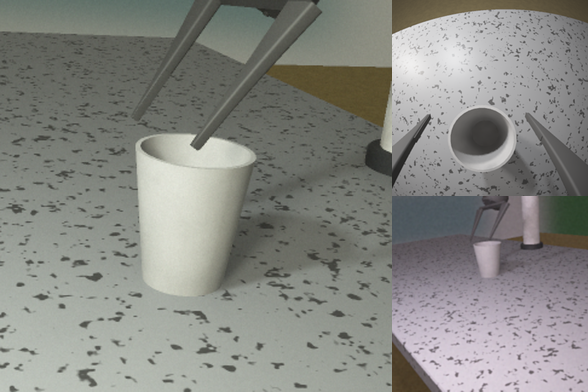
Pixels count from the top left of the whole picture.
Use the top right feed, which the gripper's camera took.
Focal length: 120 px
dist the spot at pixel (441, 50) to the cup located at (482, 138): 21.8 centimeters.
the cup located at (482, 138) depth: 20.5 centimeters.
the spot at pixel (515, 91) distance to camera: 22.7 centimeters.
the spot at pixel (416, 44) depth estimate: 25.9 centimeters.
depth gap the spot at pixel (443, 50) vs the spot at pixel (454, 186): 6.4 centimeters.
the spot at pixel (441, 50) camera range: 25.1 centimeters.
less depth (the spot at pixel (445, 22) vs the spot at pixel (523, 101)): The spot at pixel (523, 101).
